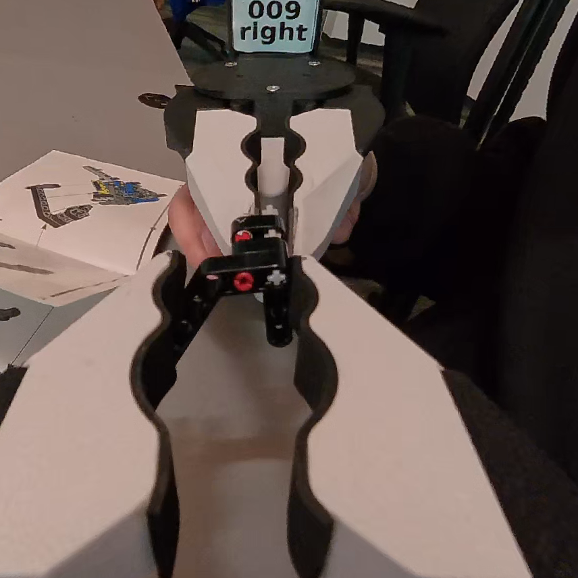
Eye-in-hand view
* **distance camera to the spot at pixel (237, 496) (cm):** 21.5
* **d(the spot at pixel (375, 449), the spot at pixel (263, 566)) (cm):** 14.1
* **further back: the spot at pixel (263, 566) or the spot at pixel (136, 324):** spot at pixel (263, 566)
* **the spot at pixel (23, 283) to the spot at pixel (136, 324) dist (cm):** 10.9
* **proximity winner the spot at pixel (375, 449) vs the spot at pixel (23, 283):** spot at pixel (375, 449)
